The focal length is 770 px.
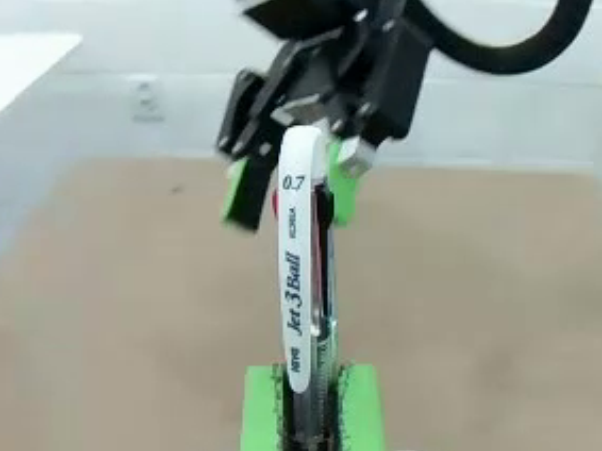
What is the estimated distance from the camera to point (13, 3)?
69.92 inches

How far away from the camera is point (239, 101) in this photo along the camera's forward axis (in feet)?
1.522

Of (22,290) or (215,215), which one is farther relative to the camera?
(215,215)

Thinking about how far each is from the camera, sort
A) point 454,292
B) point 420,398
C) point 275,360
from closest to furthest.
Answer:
point 420,398, point 275,360, point 454,292

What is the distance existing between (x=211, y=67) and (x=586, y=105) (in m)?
0.877

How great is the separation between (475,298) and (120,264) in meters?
0.307

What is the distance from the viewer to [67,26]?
1.795 metres

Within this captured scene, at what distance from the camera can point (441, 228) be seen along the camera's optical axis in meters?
0.717

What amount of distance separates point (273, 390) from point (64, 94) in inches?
74.28

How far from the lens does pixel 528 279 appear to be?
0.644 m

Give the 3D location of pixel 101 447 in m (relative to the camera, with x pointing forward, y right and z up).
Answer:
(0.490, -0.133, -0.149)

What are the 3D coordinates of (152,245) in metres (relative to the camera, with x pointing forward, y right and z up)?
(0.692, -0.135, -0.019)

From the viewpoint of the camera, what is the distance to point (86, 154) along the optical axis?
1972 mm

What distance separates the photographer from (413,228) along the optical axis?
71.7 cm

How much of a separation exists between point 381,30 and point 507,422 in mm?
281

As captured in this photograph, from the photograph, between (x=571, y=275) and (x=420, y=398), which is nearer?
(x=420, y=398)

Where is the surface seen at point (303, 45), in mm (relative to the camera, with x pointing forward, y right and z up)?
(429, 1, 102)

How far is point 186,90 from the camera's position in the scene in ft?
6.065

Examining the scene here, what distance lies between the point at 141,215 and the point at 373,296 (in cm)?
25.0

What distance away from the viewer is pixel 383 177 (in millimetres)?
796

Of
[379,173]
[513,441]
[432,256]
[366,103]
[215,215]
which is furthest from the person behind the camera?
[379,173]

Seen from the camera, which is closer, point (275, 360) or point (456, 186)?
point (275, 360)

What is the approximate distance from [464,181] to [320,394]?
2.209 ft
